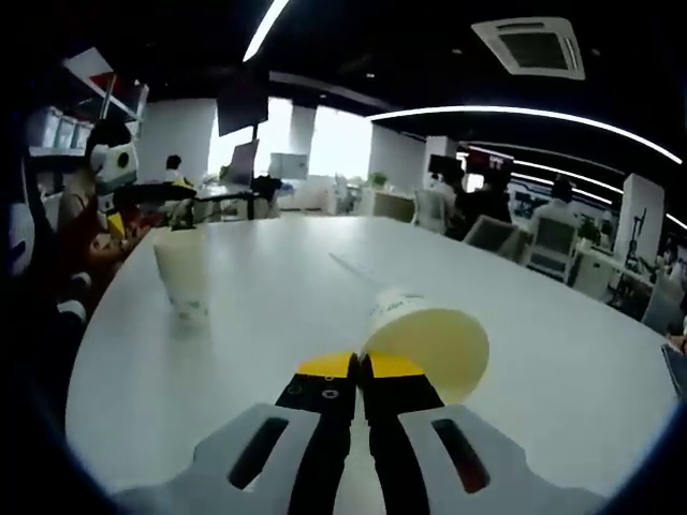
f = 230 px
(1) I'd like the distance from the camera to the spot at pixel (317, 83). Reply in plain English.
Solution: Depth: 3.47 m.
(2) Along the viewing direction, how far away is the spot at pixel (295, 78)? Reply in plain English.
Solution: The depth is 3.25 m.
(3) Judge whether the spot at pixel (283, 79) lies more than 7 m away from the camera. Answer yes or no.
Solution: no
